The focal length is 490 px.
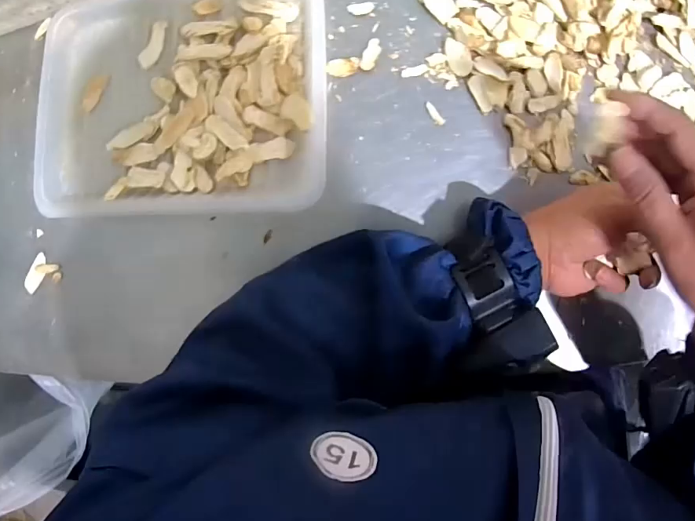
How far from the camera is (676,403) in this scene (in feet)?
0.861

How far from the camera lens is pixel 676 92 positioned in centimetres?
34.7

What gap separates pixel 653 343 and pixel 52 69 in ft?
1.974

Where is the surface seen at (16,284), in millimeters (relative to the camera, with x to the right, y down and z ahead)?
(-326, 25, 399)

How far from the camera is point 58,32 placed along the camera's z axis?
1.173 feet

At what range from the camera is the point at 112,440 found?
0.208 metres

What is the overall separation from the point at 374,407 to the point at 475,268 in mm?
124

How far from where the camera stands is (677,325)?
1.208 feet

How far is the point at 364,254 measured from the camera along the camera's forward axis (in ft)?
1.100

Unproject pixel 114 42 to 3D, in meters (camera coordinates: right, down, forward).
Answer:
(-0.207, -0.200, 0.370)

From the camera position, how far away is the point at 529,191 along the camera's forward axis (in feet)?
1.209

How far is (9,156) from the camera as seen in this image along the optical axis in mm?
391

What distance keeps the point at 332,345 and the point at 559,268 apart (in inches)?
6.66

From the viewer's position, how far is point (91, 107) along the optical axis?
37.3cm

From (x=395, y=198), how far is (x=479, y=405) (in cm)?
18.0

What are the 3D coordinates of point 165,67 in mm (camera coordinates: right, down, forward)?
(-154, -169, 374)
